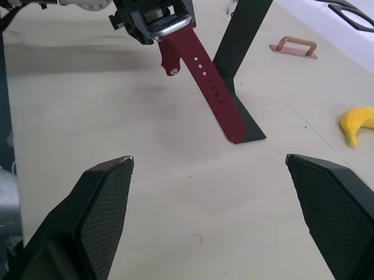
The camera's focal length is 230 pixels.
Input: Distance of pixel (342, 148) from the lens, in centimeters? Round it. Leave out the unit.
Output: 37
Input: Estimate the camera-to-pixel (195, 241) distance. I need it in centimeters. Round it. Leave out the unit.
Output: 21
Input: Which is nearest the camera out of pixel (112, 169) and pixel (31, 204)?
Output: pixel (112, 169)
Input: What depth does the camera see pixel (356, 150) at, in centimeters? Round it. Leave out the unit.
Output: 37
